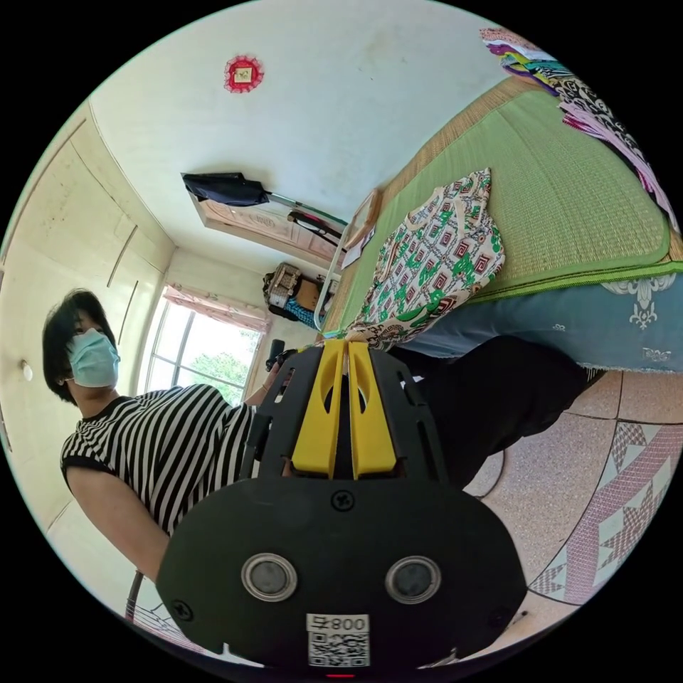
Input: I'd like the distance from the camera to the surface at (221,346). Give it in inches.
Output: 135.0 in
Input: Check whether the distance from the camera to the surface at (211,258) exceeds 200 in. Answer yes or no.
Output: no
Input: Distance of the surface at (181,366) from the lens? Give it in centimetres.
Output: 320.0 cm
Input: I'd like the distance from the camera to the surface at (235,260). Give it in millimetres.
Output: 3172 mm
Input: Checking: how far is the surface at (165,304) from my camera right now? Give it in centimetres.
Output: 302.9 cm
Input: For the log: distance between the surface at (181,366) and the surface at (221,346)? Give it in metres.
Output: 0.992 m
